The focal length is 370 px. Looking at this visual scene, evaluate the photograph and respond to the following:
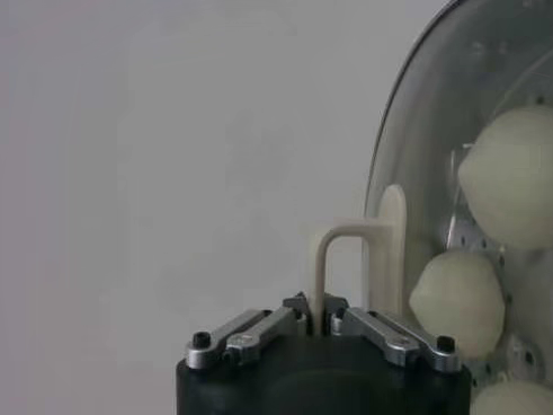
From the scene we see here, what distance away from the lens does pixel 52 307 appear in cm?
49.1

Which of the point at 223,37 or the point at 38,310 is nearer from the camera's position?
the point at 223,37

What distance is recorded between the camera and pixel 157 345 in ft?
1.616

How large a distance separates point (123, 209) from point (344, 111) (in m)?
0.307

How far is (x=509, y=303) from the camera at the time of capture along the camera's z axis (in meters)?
0.244

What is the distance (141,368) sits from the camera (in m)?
0.494

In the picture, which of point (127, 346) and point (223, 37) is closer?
point (223, 37)

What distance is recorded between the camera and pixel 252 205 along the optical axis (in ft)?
1.571

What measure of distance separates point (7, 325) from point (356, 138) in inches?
20.06

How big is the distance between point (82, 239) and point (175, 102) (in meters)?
0.210

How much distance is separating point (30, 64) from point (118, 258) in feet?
0.834

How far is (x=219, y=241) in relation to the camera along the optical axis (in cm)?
48.3

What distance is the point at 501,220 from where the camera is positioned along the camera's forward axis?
0.192 m

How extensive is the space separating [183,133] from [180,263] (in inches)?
6.47

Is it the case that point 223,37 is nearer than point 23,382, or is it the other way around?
point 223,37

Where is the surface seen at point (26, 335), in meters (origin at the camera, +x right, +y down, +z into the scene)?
(-0.322, 0.165, 0.494)

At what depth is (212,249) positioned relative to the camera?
0.484 metres

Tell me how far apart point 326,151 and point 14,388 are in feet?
1.670

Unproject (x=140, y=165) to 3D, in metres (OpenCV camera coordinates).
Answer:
(-0.170, -0.053, 0.475)

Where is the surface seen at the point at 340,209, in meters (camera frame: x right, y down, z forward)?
(0.084, 0.002, 0.480)

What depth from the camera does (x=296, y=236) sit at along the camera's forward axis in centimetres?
48.2
